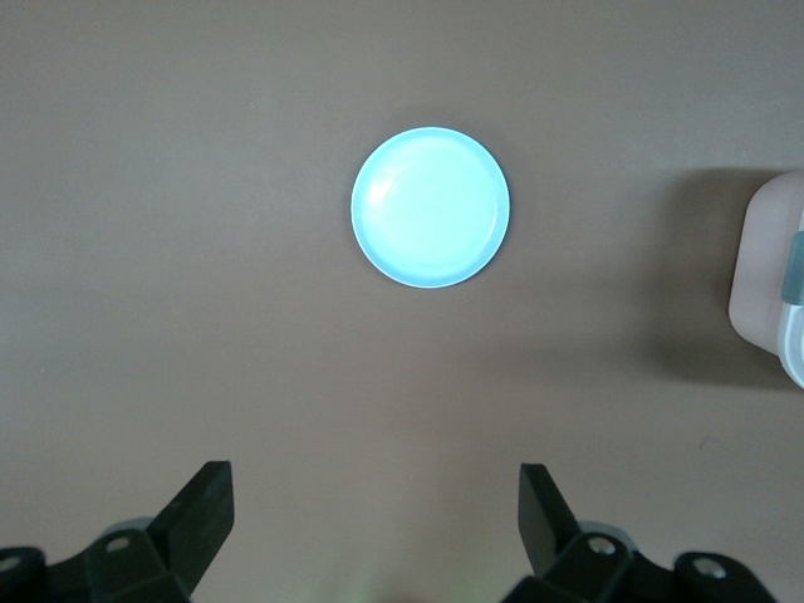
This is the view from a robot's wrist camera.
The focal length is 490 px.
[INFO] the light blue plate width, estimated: 184 millimetres
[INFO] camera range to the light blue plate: 581 millimetres
